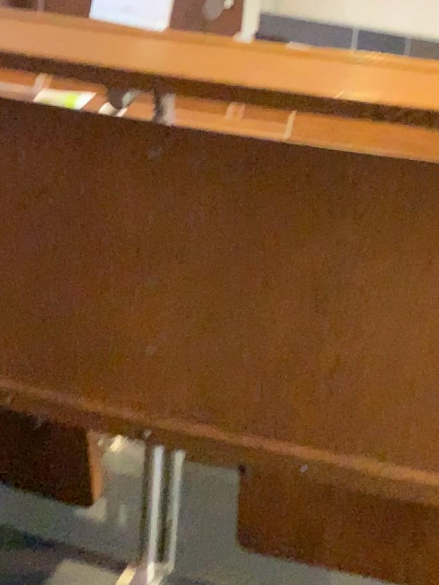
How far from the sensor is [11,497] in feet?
6.68

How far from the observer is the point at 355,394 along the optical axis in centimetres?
133

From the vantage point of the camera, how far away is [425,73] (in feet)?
3.55

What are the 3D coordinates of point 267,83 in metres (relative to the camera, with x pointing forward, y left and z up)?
(1.09, -0.05, 0.21)

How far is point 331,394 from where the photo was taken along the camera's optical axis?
133 cm

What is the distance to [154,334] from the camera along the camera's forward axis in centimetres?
137

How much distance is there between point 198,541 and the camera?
2184 millimetres

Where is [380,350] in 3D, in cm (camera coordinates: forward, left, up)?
(129, -20, -7)

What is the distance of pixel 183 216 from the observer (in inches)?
50.9

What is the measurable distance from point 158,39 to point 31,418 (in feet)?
2.03

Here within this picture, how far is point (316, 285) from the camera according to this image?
1.28 metres

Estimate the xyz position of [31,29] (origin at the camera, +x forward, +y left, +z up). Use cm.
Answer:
(127, 22, 31)

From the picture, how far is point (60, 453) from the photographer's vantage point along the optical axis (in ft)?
5.29
